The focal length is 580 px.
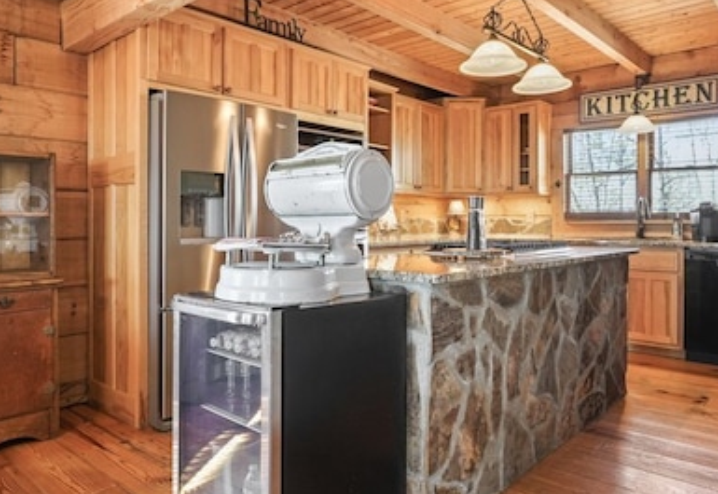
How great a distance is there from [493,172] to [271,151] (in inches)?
131

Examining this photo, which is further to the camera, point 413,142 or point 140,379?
point 413,142

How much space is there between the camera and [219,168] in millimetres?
3319

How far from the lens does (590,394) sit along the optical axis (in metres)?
3.32

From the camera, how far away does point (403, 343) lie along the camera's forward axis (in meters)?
2.07

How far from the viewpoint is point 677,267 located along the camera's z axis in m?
4.79

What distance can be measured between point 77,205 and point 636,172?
4964mm

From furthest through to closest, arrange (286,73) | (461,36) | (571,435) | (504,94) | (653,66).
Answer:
(504,94) → (653,66) → (461,36) → (286,73) → (571,435)

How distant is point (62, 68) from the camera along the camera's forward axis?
11.2 feet

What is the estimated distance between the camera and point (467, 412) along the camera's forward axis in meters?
2.25

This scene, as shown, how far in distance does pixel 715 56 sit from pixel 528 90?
272 centimetres

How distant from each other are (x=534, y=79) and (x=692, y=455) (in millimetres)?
2204

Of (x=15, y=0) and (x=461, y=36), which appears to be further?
(x=461, y=36)

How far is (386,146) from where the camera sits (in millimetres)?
5571

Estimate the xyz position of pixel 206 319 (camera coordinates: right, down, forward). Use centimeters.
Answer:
(-52, 25, 197)

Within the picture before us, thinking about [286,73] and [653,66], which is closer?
[286,73]

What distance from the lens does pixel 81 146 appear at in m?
3.52

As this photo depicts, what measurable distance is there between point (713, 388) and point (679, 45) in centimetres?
300

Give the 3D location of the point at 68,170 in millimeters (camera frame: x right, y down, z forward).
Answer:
(-1784, -471, 3485)

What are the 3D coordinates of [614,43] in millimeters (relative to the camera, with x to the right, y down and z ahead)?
(2067, -1654, 4674)

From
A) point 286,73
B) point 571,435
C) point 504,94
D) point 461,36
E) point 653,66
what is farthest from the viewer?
point 504,94

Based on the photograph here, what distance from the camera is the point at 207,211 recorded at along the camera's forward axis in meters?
3.36

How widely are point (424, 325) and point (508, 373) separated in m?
0.65
